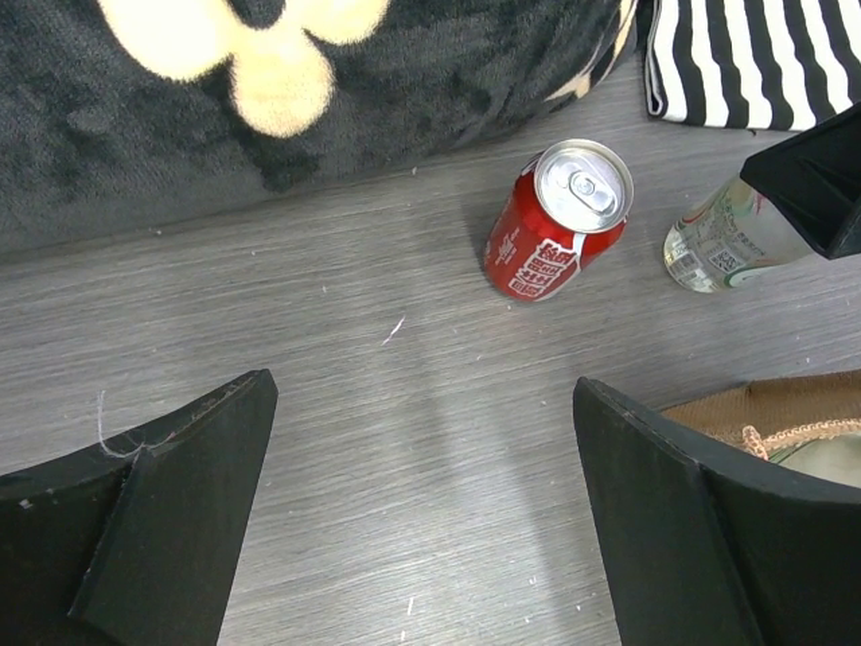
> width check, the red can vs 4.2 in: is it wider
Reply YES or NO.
NO
